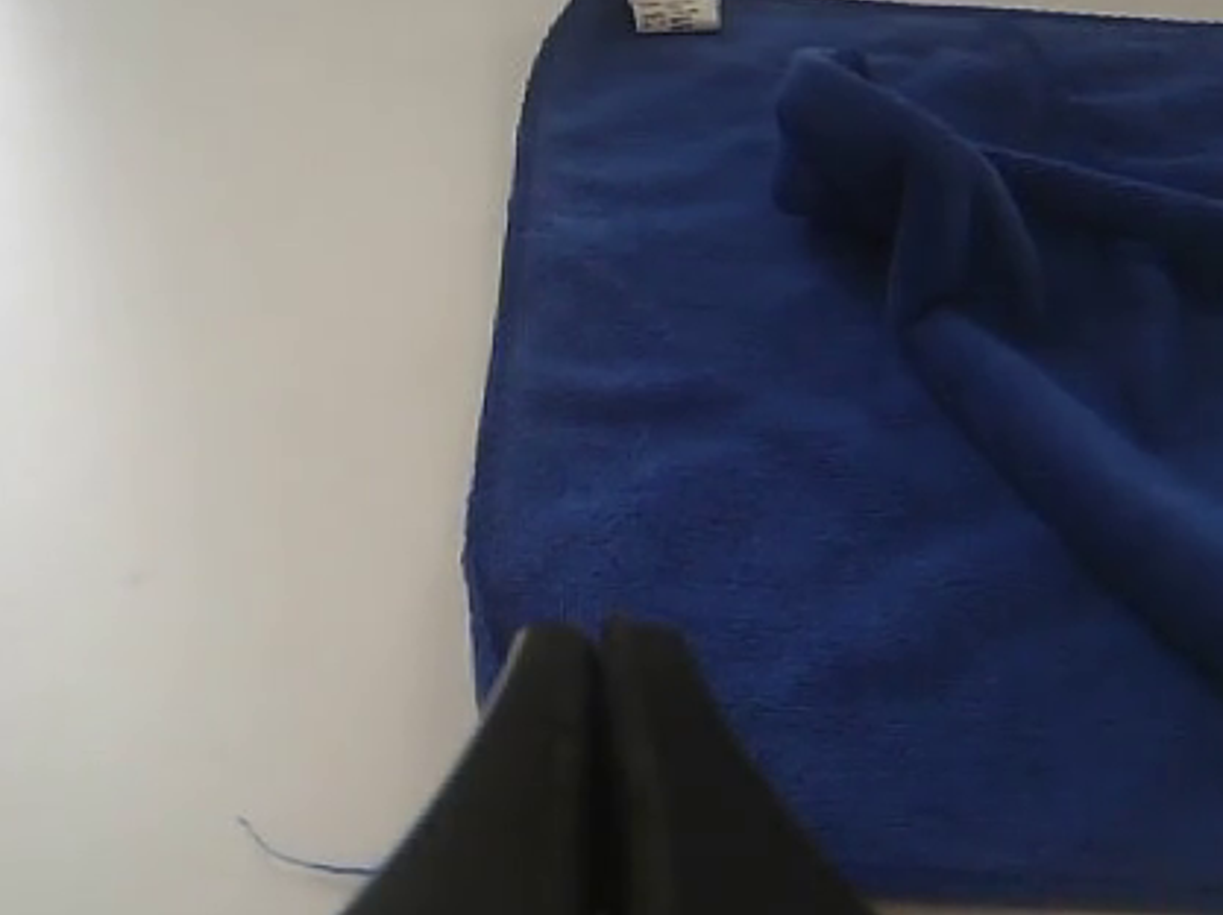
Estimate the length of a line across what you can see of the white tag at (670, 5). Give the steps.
Real size: about 2.6 cm
Endpoints: (632, 5), (720, 5)
Size in the image = 720 - 632 = 88 px
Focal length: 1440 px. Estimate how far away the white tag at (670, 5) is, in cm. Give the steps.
Distance from the camera = focal length * real size / size in the image = 1440 * 2.6 / 88 = 42.5 cm
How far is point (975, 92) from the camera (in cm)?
40.1
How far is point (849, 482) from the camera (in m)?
0.29
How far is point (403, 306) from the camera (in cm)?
33.0
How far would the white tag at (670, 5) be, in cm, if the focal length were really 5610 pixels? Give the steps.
Distance from the camera = focal length * real size / size in the image = 5610 * 2.6 / 88 = 165.8 cm
